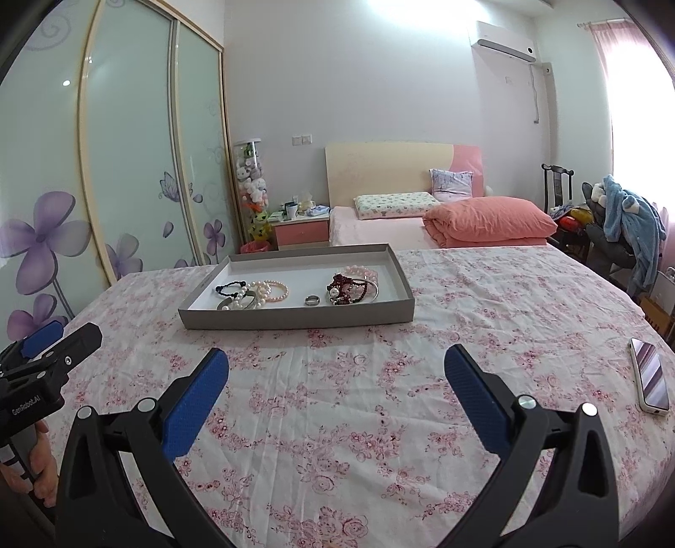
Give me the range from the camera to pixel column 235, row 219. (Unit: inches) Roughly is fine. I'd say 90 in.
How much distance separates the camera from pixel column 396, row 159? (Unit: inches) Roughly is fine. Estimated at 83 in.
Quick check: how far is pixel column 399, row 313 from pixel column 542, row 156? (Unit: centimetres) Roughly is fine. My estimate is 319 cm.
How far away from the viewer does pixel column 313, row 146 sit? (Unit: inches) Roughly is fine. About 83 in from the camera.
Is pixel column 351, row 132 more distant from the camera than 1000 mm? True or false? True.
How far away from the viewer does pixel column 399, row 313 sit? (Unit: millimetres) 311 mm, roughly.
